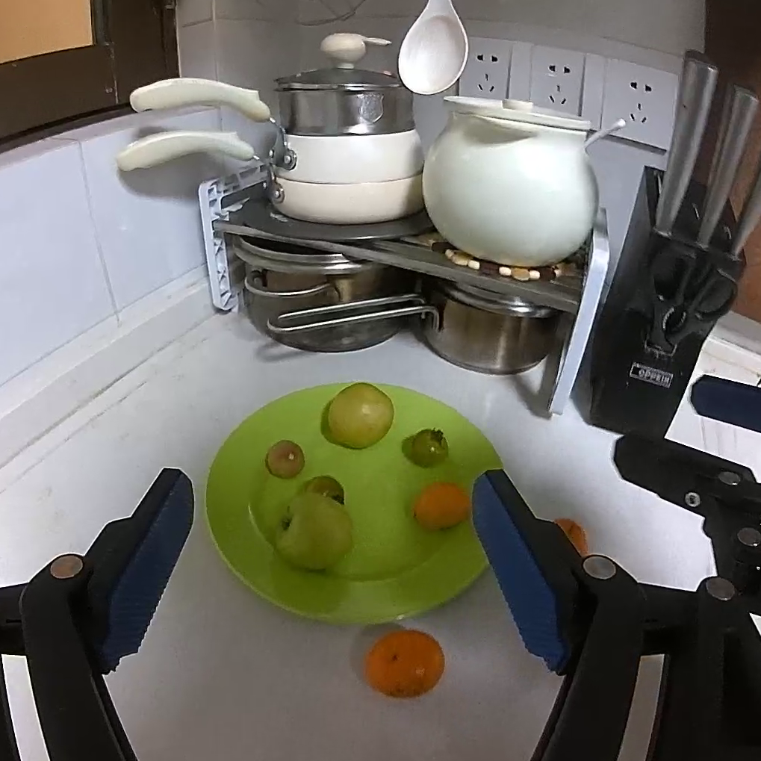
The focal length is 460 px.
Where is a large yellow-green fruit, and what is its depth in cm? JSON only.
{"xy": [358, 414], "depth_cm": 34.7}
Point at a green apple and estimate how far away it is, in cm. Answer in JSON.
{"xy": [314, 530], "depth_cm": 25.9}
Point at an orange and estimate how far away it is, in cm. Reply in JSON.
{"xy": [440, 504], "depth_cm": 28.9}
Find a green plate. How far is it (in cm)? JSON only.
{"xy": [398, 585], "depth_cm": 26.0}
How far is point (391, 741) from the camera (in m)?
0.184
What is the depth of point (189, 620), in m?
0.247
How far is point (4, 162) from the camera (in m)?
0.291
